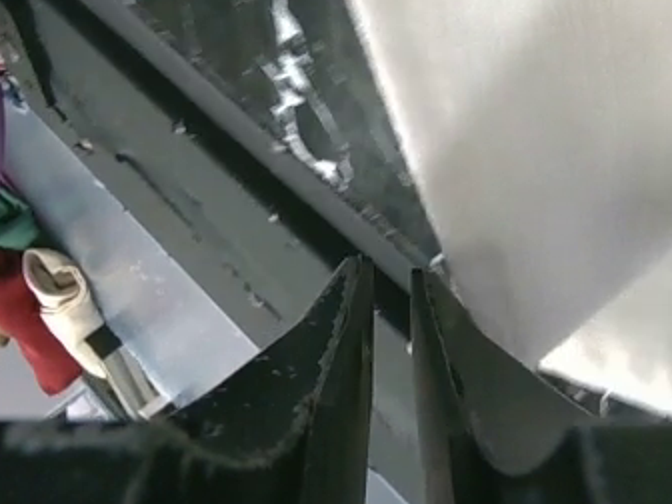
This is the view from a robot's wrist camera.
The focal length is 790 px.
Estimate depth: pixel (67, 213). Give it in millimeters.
577 millimeters

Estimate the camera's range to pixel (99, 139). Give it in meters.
0.354 meters

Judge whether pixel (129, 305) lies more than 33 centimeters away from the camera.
yes

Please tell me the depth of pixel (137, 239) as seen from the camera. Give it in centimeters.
44.0 centimeters

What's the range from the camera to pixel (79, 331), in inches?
29.8 inches

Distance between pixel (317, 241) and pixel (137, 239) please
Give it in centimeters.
22.0 centimeters

